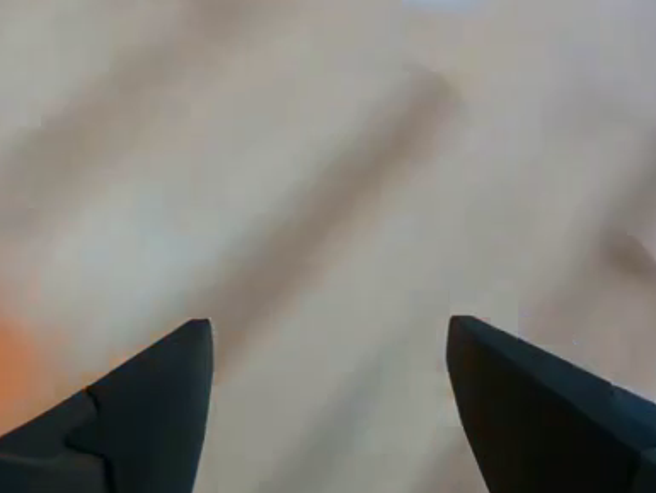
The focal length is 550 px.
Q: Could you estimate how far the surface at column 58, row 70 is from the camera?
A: 22.9 cm
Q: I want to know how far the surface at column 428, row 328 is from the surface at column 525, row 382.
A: 18.9 cm
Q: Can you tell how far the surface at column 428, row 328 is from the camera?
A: 26.8 cm
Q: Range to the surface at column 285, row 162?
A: 25.7 cm
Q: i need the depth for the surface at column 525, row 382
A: 8.0 cm
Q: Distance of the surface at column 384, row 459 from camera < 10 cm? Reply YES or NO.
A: NO
